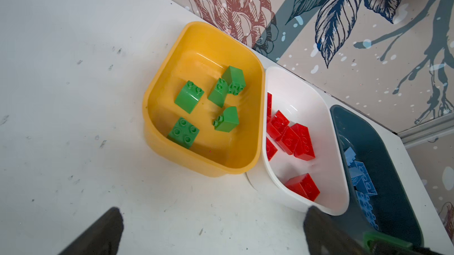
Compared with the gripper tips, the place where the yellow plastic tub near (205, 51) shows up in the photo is higher.
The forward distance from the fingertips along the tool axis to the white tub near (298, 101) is 33.0 centimeters.
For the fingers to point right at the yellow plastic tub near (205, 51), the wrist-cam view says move up.
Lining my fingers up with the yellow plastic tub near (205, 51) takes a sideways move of 1.0 centimeters left.
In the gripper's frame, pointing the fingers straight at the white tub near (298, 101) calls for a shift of 20.2 centimeters right and 9.6 centimeters down.
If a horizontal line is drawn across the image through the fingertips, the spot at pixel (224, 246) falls below it.
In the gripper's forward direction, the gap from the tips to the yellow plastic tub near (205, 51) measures 33.0 centimeters.
